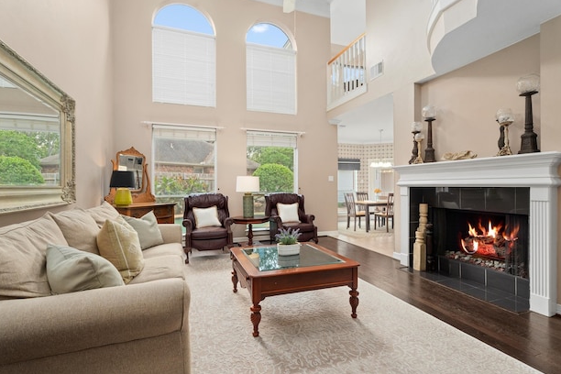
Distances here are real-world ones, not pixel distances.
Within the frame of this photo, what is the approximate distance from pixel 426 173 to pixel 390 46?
2.09 metres

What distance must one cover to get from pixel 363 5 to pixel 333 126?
2.80m

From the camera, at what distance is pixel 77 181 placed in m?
3.14

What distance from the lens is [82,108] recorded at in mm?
3316

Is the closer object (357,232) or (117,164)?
(117,164)

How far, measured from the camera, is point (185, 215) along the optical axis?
4.66 metres

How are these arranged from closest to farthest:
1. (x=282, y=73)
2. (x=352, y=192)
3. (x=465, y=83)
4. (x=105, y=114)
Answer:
1. (x=465, y=83)
2. (x=105, y=114)
3. (x=282, y=73)
4. (x=352, y=192)

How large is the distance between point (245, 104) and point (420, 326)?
4731 mm

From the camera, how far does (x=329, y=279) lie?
2359mm

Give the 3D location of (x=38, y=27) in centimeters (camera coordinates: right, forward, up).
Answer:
(-198, 229, 130)

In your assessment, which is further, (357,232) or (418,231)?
(357,232)

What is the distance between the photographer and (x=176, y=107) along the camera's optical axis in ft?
17.2

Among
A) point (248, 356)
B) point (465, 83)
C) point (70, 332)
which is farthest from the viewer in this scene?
point (465, 83)

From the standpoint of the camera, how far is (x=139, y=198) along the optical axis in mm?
4776

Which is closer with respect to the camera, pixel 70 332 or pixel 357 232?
pixel 70 332

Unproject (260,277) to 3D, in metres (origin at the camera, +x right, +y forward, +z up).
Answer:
(-0.15, 2.16, -0.68)

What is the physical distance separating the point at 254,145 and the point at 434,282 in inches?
153

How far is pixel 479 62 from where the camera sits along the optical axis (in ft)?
10.9

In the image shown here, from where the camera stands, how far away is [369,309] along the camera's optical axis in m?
2.60

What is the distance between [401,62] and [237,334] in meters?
4.13

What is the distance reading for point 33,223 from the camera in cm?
168

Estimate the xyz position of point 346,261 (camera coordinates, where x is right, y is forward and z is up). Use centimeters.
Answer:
(57, 249, -65)

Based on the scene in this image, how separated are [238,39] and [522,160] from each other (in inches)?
198
